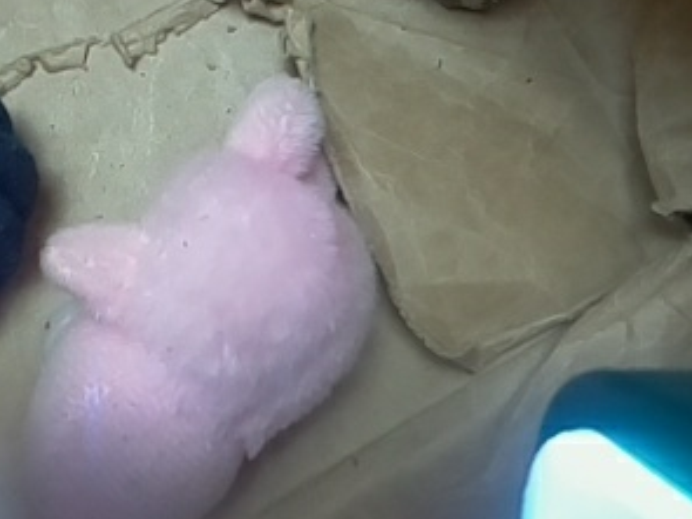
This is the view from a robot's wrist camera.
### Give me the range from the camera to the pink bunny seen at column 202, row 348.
About 10.6 centimetres.

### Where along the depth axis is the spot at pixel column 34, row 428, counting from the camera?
It's roughly 10.8 centimetres from the lens.

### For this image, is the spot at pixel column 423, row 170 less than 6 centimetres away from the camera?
no

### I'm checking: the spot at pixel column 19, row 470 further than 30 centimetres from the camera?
no

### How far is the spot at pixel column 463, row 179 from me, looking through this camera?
Close to 14.4 centimetres.

